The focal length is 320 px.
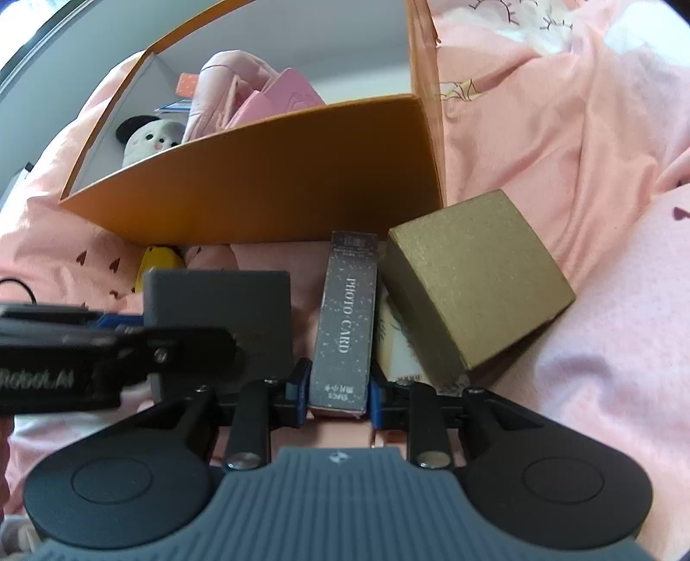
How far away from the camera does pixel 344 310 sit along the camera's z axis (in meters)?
0.127

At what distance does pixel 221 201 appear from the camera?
0.177m

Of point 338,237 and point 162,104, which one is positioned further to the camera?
point 162,104

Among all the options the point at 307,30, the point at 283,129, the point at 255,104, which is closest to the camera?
the point at 283,129

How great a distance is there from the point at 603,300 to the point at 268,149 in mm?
146

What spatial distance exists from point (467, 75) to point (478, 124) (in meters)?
0.064

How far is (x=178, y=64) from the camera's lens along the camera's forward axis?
0.901 ft

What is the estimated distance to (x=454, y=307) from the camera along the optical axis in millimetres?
104

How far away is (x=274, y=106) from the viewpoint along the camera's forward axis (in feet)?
0.603

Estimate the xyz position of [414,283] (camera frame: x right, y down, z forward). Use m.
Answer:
(0.027, -0.002, 0.115)

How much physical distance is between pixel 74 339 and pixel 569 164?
0.245m

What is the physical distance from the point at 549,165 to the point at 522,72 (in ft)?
0.397

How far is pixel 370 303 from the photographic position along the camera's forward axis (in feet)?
0.422

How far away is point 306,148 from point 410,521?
0.127m

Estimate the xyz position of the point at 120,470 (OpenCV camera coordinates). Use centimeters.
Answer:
(-4.2, 3.5, 4.4)

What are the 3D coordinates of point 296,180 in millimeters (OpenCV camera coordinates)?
(-20, -52, 147)

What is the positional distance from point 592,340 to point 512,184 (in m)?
0.120

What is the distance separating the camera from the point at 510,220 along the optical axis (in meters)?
0.118

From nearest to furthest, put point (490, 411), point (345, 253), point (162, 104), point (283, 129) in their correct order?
point (490, 411) → point (283, 129) → point (345, 253) → point (162, 104)

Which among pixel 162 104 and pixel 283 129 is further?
pixel 162 104

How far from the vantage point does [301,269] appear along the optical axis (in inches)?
8.24

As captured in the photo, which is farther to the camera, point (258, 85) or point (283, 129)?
point (258, 85)

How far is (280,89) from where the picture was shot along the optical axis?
0.598 ft
